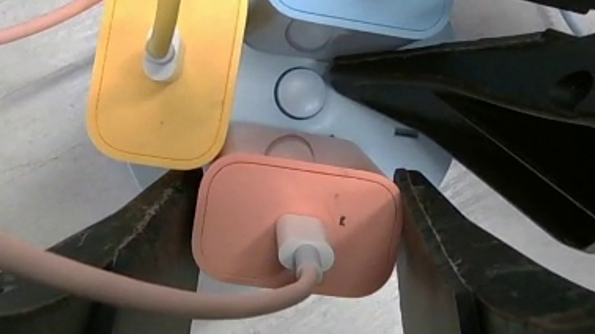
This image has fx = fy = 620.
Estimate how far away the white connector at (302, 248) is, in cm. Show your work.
Actual size ≈ 1.0 cm
Endpoints: (279, 248), (331, 248)
Size in the image = 331 − 279 = 52 px
Depth = focal length × actual size / size in the image = 620 × 1.0 / 52 = 11.9 cm
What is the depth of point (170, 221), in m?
0.113
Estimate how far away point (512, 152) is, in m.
0.144
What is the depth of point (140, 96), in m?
0.129
